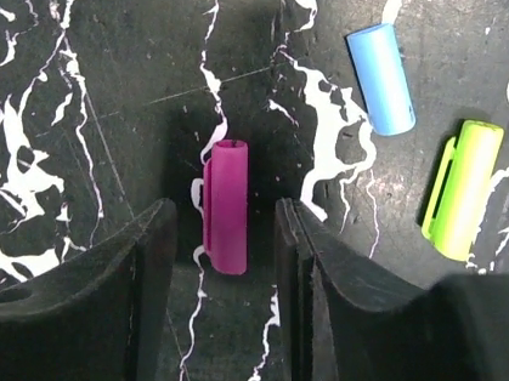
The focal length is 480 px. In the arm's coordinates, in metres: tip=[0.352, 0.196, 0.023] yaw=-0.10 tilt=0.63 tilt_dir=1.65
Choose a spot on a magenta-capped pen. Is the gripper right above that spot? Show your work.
Magenta-capped pen: at (224, 231)
Where the gripper would land: (225, 207)
Offset right in the image ≈ 0.000 m
Offset up in the image ≈ -0.007 m
Image right, in the arm's axes = (cos(yaw), sin(yaw)) = (cos(-0.10), sin(-0.10)) = (0.995, -0.100)
Image up, in the arm's axes = (-sin(yaw), cos(yaw)) = (0.100, 0.995)
Move = offset right · image right + offset up · image up = 0.000 · (0.995, -0.100) + (-0.007) · (0.100, 0.995) = (-0.001, -0.007) m
Goal = tip + move = (0.352, 0.196) + (-0.001, -0.007) = (0.351, 0.189) m
Distance to move = √((-0.001)² + (-0.007)²) = 0.007 m
Lined up (within 0.02 m)? 0.007 < 0.02, so yes
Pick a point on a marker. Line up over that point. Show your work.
Marker: at (462, 185)
Where the gripper would land: (225, 207)
Offset right in the image ≈ 0.070 m
Offset up in the image ≈ 0.010 m
Image right, in the arm's axes = (cos(yaw), sin(yaw)) = (cos(-0.10), sin(-0.10)) = (0.995, -0.100)
Image up, in the arm's axes = (-sin(yaw), cos(yaw)) = (0.100, 0.995)
Move = offset right · image right + offset up · image up = 0.070 · (0.995, -0.100) + 0.010 · (0.100, 0.995) = (0.071, 0.003) m
Goal = tip + move = (0.352, 0.196) + (0.071, 0.003) = (0.423, 0.199) m
Distance to move = √(0.071² + 0.003²) = 0.071 m
Lined up before moving (within 0.02 m)? 0.071 ≥ 0.02, so no
